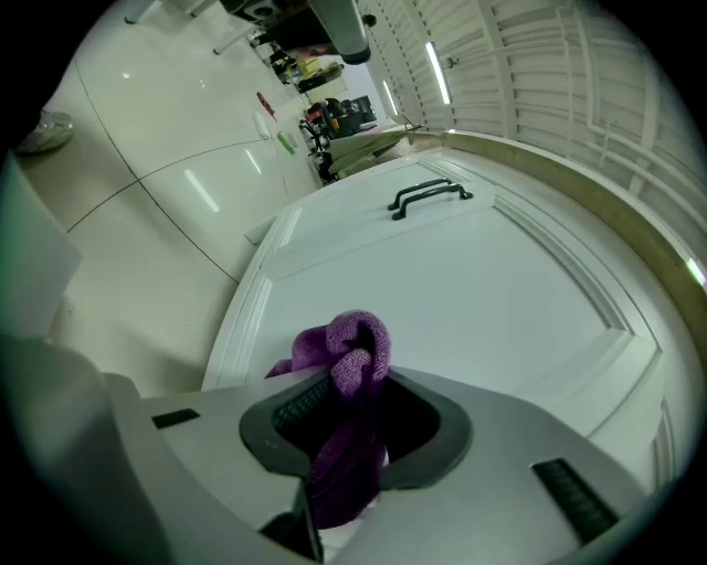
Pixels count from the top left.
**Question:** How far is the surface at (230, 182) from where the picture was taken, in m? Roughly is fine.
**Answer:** approximately 0.51 metres

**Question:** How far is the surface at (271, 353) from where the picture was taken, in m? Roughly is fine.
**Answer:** approximately 0.16 metres

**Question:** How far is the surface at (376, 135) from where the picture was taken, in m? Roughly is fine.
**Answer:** approximately 1.63 metres

